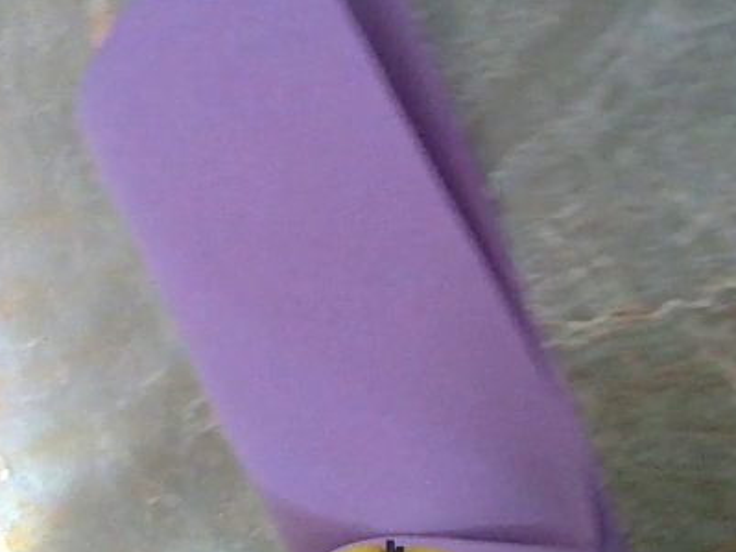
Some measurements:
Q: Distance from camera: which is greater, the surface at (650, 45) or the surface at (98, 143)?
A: the surface at (98, 143)
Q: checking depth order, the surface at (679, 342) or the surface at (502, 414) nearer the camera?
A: the surface at (679, 342)
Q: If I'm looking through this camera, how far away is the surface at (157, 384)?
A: about 8.0 in
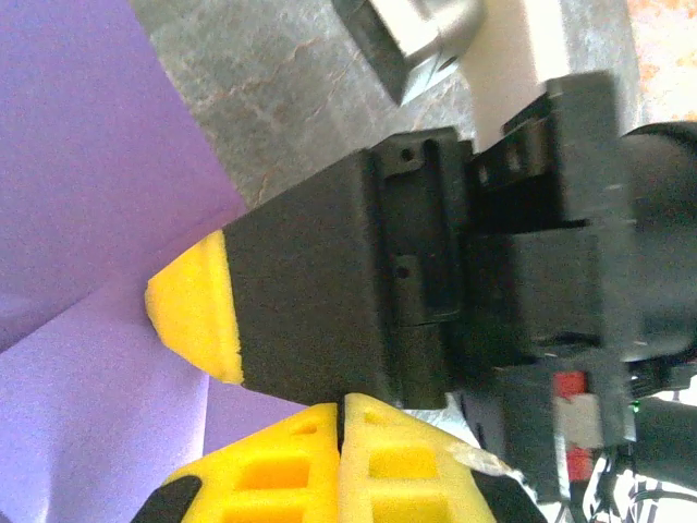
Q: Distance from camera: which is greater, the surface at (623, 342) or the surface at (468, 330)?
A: the surface at (468, 330)
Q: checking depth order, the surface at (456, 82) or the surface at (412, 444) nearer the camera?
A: the surface at (412, 444)
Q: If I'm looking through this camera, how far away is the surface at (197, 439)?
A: about 5.0 in
